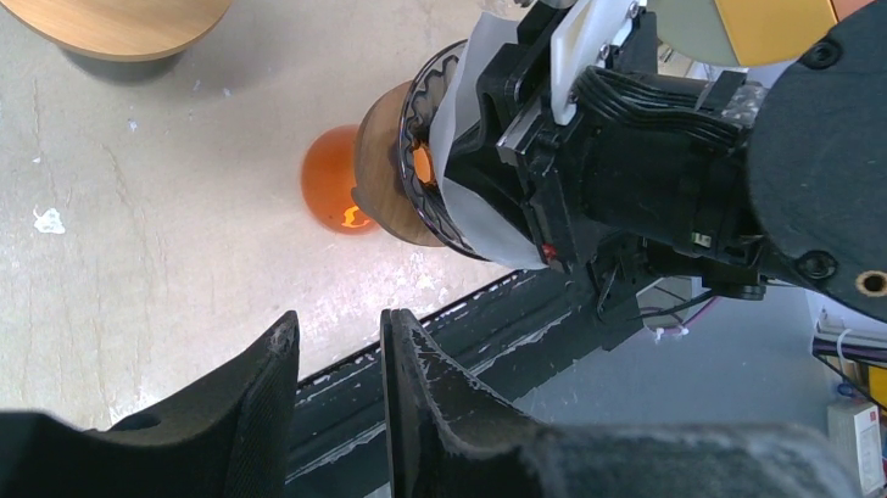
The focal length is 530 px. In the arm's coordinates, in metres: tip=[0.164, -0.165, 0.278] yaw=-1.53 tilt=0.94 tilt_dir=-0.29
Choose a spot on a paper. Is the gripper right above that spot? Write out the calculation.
Paper: pixel (494, 238)
Where the gripper would land: (218, 276)
Gap right in the image ≈ 0.084 m
Gap up in the image ≈ 0.026 m
Image right, in the arm's axes = (cos(yaw), sin(yaw)) = (cos(-1.53), sin(-1.53)) = (0.041, -0.999)
Image up, in the arm's axes = (-sin(yaw), cos(yaw)) = (0.999, 0.041)
Move = gap right × image right + gap up × image up = 0.084 × (0.041, -0.999) + 0.026 × (0.999, 0.041) = (0.029, -0.083) m
Goal = tip + move = (0.164, -0.165) + (0.029, -0.083) = (0.193, -0.248) m
Length of the move = √(0.029² + (-0.083)²) = 0.088 m
Lined up (within 0.02 m)? 0.088 ≥ 0.02, so no
